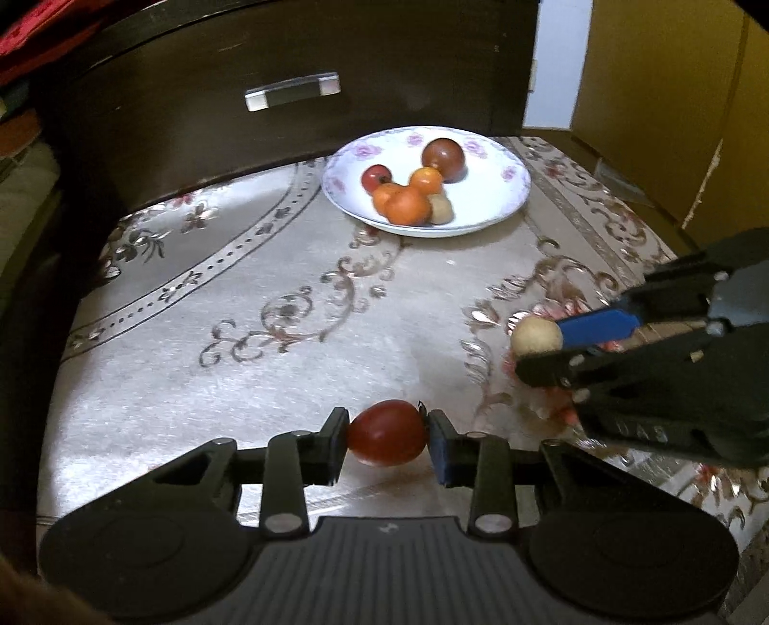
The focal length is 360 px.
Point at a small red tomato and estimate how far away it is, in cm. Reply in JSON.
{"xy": [388, 435], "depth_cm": 13.5}
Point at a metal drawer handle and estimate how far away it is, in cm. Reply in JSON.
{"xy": [292, 90], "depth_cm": 26.8}
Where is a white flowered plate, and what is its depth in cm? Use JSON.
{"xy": [495, 185], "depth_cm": 29.8}
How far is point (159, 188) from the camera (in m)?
0.317
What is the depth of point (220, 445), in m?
0.090
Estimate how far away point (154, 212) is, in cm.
31.7
